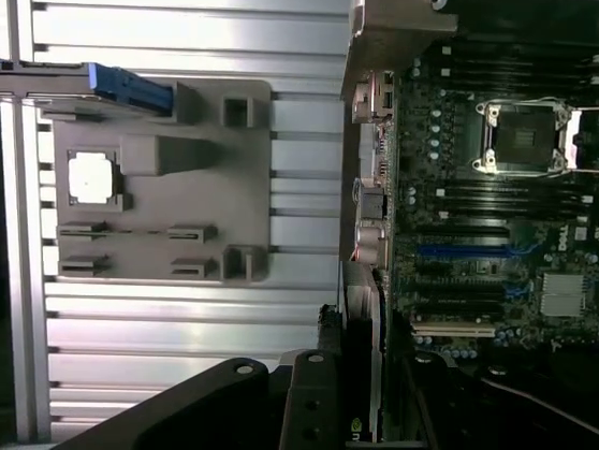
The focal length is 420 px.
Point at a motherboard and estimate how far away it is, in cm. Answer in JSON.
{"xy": [521, 149], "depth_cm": 42.1}
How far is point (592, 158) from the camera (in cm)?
42.4
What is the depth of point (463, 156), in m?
0.422
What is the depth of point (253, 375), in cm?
9.5
